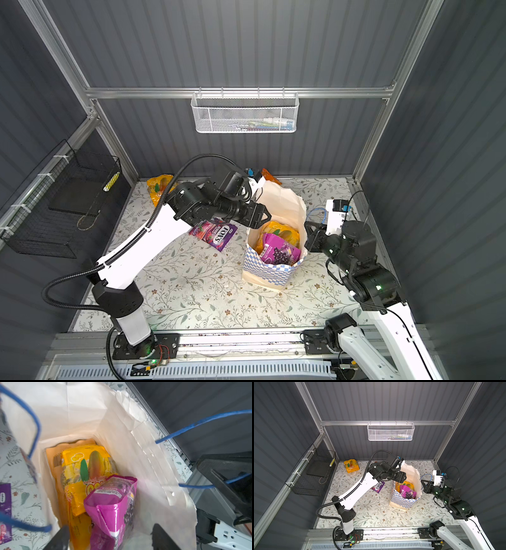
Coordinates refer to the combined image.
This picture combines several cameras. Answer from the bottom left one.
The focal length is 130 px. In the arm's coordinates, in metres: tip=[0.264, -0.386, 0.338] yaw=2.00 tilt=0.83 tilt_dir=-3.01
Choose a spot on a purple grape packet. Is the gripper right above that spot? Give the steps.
Purple grape packet: at (111, 502)
Where the gripper would land: (81, 514)
Offset right in the picture ≈ 0.035 m
Offset up in the picture ≈ 0.020 m
Picture right, in the arm's axes = (cos(yaw), sin(yaw)) = (cos(2.00), sin(2.00)) = (-0.416, 0.909)
Picture up, in the arm's axes = (-sin(yaw), cos(yaw)) = (-0.909, -0.416)
Move = offset right × picture right + offset up × picture up = 0.035 × (-0.416, 0.909) + 0.020 × (-0.909, -0.416) = (-0.033, 0.023) m
Goal = tip + move = (0.264, -0.386) + (-0.033, 0.023) = (0.231, -0.363) m
Distance to move = √((-0.033)² + 0.023²) = 0.040 m
Lined up (within 0.02 m)? 0.040 ≥ 0.02, so no
